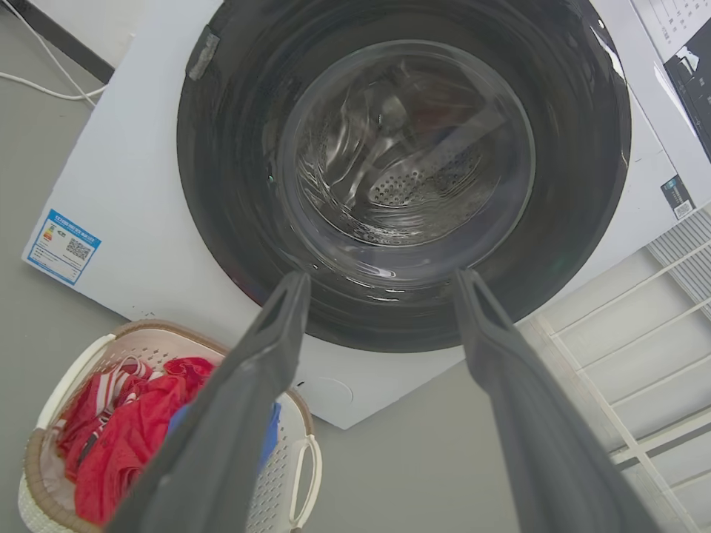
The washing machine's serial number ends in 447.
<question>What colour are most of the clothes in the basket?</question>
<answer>Most of the clothes in the basket are red.</answer>
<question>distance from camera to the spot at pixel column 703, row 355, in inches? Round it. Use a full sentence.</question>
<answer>Measured from the camera, the spot at pixel column 703, row 355 is 53 in away.</answer>
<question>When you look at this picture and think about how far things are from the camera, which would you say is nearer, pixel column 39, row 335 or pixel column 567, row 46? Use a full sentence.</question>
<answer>Comparing pixel column 39, row 335 and pixel column 567, row 46, the smaller distance from the camera belongs to pixel column 567, row 46.</answer>
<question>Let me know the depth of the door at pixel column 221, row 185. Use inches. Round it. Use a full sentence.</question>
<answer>Looking through the camera, the door at pixel column 221, row 185 is about 16 in away.</answer>
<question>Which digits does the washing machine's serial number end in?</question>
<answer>447</answer>
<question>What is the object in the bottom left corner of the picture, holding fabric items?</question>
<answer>A laundry basket</answer>
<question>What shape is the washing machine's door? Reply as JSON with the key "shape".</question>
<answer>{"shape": "round"}</answer>
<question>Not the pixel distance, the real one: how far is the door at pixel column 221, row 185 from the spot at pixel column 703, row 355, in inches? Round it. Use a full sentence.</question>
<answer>From the door at pixel column 221, row 185 to the spot at pixel column 703, row 355 it is 76 in.</answer>
